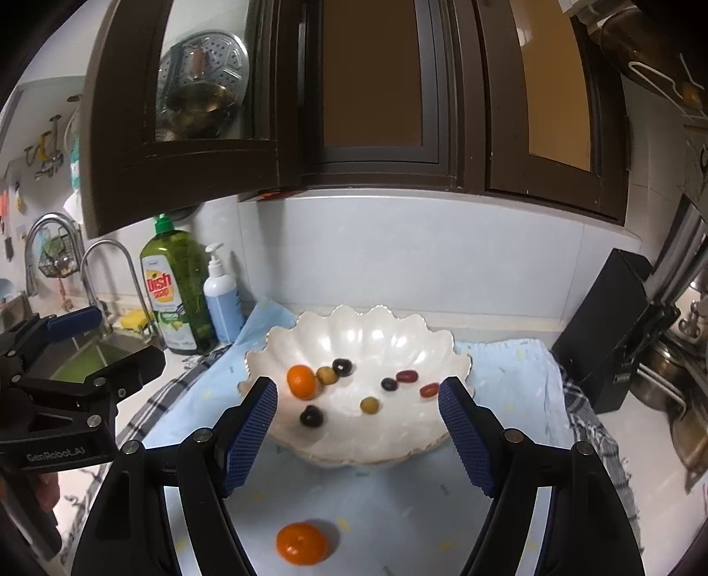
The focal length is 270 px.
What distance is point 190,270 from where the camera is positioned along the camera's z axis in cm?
38.1

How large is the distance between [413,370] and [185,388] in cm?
34.7

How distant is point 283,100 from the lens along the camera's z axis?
0.318m

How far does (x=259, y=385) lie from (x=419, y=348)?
1.046 ft

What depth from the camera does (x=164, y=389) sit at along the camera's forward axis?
0.337 meters

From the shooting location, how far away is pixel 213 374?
0.381 m

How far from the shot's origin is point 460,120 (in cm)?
36.9

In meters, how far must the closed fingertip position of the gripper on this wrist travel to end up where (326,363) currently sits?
0.292

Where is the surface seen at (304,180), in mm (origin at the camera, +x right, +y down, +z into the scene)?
(-100, -235, 470)

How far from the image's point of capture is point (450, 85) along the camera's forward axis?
367 mm

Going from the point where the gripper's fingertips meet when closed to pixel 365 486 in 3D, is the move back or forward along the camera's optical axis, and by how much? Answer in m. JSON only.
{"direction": "forward", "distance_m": 0.107}

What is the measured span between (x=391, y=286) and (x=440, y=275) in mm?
81

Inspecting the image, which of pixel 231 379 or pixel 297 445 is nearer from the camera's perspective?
pixel 297 445

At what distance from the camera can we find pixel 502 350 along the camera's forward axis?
0.406m

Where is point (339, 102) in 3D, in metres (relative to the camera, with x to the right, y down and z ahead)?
(-0.037, -0.406, 0.436)

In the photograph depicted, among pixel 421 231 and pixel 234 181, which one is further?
pixel 421 231

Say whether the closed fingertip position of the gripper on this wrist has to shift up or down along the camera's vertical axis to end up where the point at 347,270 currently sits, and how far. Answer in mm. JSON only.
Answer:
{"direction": "up", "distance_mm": 91}

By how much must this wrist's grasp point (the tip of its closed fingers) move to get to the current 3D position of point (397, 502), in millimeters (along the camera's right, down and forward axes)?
(38, 158, 88)

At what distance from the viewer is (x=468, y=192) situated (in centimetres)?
40.8

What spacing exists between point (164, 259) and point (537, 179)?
2.095 ft

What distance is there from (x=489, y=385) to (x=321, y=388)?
0.787ft

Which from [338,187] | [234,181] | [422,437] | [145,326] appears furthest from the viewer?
[145,326]

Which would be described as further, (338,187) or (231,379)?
(338,187)

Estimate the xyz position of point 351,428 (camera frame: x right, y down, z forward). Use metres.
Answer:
(-0.008, 0.147, 0.302)

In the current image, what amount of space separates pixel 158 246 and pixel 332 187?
30.9 cm

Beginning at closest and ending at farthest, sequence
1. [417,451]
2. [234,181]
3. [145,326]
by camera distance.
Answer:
1. [417,451]
2. [234,181]
3. [145,326]

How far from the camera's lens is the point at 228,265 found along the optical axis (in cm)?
46.1
